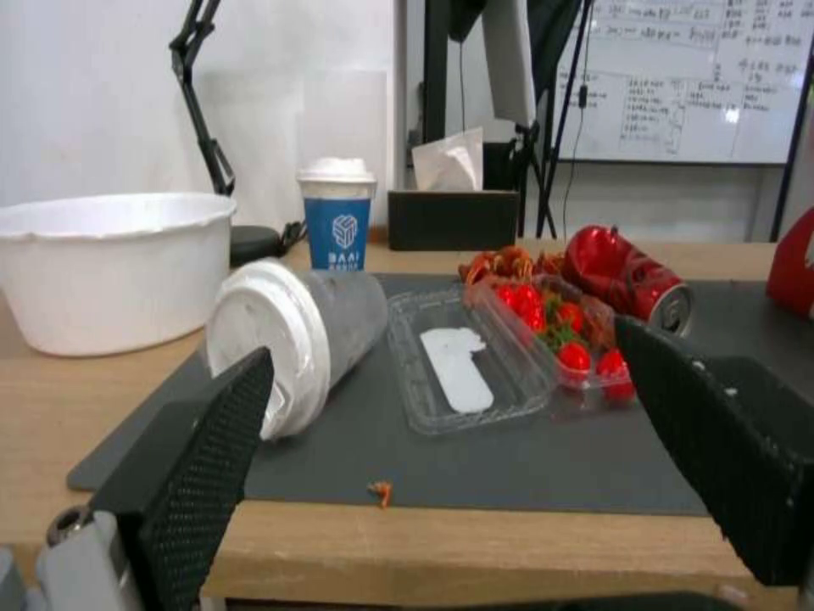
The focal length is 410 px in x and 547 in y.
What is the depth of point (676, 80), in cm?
230.5
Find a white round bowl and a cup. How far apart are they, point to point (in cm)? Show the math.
White round bowl: at (106, 274), depth ≈ 35.4 cm
Cup: at (337, 187), depth ≈ 42.7 cm
Gap in the image plane ≈ 20.2 cm
Depth gap = 42.7 - 35.4 = 7.3 cm
Straight-line distance = √(gap in the image plane² + depth gap²) = √(20.2² + 7.3²) = 21.5 cm
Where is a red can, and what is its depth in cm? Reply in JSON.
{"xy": [603, 264], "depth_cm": 45.7}
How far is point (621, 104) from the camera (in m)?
2.335
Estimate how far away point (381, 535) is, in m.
0.213
